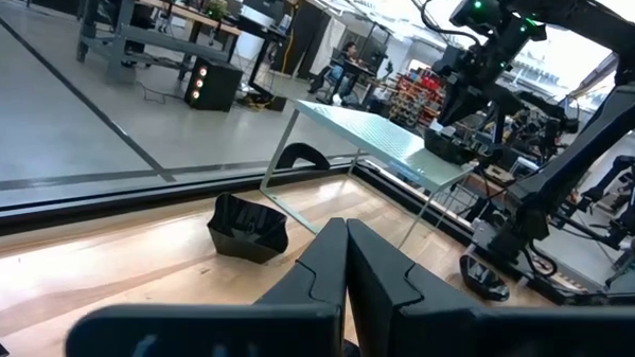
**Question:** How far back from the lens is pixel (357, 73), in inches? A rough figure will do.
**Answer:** About 173 inches.

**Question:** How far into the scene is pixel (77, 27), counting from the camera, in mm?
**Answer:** About 4240 millimeters.

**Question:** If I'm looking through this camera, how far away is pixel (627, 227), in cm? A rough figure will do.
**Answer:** About 148 centimeters.

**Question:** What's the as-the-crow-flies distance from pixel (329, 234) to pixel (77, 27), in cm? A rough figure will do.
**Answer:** About 546 centimeters.

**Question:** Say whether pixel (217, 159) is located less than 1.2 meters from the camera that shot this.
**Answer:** No.

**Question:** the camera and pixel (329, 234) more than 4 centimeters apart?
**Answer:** Yes.

